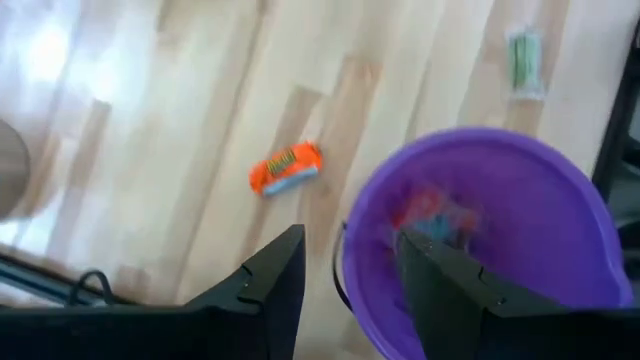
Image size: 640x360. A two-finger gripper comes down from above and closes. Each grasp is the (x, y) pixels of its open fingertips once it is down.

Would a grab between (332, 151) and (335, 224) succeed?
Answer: No

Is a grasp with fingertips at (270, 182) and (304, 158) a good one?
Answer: No

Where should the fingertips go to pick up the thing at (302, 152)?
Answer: [[276, 146], [297, 194]]

